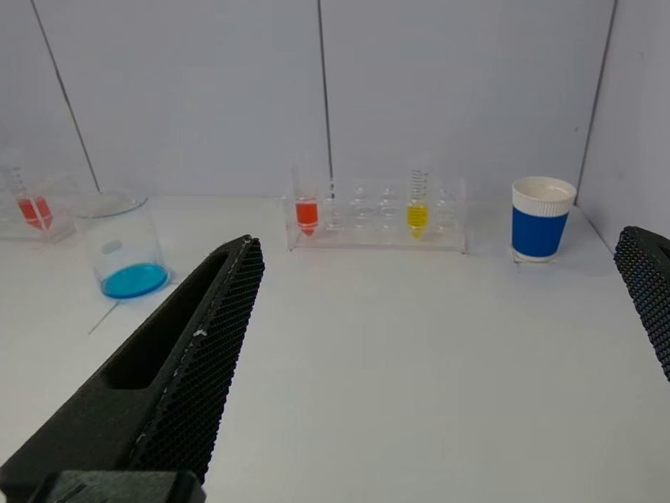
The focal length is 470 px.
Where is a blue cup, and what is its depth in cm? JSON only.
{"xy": [542, 193], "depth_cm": 59.3}
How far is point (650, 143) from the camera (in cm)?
52.5
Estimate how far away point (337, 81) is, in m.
0.680
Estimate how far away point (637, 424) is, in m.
0.381
